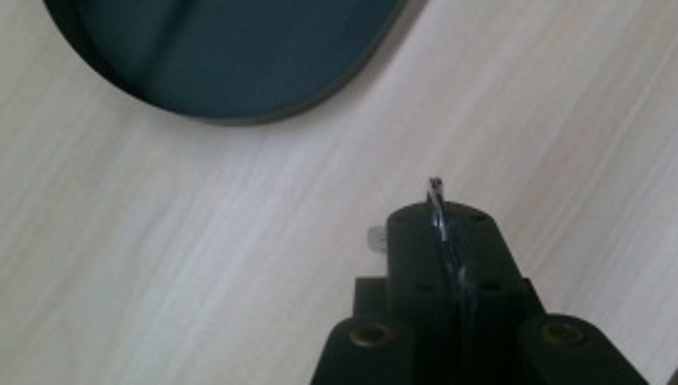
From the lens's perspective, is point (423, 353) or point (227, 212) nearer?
point (423, 353)

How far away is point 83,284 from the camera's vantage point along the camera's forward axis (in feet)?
0.847

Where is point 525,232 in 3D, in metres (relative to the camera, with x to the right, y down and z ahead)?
(0.086, 0.018, 0.242)

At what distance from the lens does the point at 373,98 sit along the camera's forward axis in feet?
0.812

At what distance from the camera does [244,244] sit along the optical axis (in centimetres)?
25.2

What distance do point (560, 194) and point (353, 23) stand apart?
12.3 centimetres

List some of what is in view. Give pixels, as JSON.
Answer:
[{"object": "thin metal key", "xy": [435, 204]}]

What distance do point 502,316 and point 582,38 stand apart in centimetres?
20.4

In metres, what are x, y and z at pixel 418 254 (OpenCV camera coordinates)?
(0.014, 0.011, 0.094)

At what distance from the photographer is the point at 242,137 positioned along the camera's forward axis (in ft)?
0.825

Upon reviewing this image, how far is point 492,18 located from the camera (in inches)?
9.59

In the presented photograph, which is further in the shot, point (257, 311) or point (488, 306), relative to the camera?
point (257, 311)

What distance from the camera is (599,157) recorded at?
0.240m

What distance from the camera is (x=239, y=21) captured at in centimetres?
25.2

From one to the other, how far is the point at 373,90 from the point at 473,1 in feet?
0.200

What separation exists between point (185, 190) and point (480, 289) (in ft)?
0.643

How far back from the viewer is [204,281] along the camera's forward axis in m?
0.253
